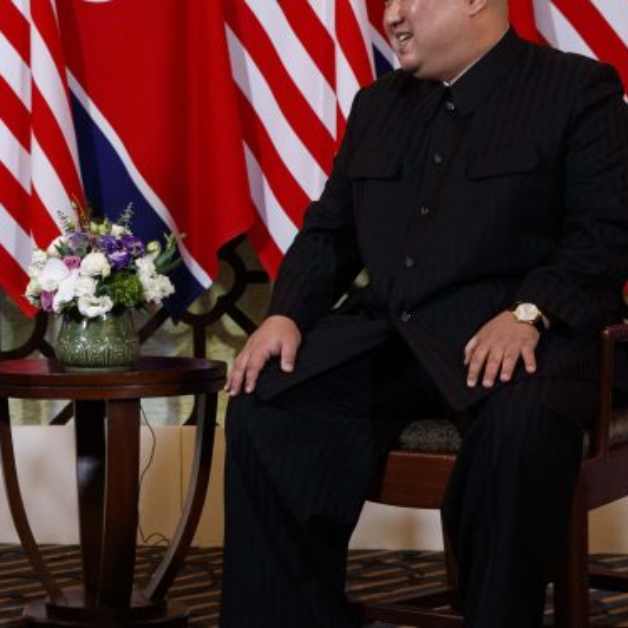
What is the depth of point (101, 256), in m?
3.31
